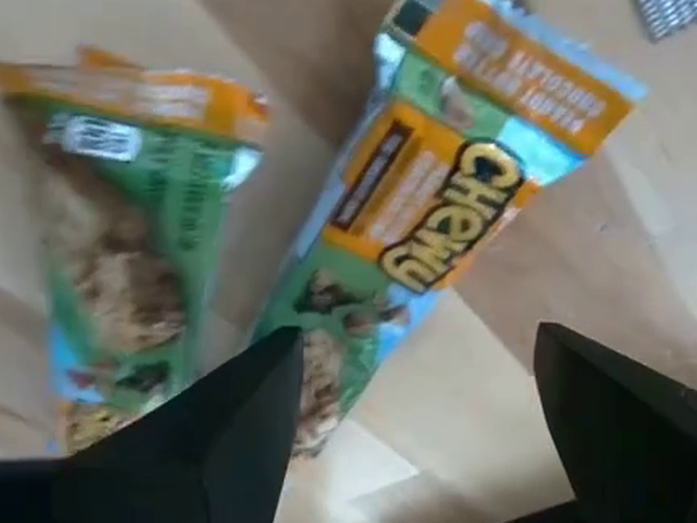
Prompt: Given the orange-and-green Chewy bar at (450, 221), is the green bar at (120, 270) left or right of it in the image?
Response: Left.

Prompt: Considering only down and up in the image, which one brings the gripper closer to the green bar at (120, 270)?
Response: Up.

